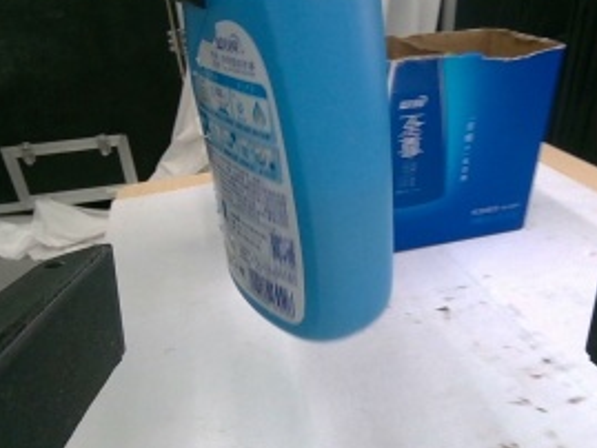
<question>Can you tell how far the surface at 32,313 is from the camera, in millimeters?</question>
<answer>I'd estimate 67 mm.</answer>
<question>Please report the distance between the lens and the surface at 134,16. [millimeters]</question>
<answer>Estimated at 1715 mm.</answer>
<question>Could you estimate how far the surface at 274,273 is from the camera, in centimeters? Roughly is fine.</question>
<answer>I'd estimate 17 cm.</answer>
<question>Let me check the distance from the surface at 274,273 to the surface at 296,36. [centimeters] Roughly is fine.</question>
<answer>Close to 8 cm.</answer>
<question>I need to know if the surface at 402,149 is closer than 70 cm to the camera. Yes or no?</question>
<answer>Yes.</answer>
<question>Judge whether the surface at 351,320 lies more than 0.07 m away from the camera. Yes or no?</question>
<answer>Yes.</answer>
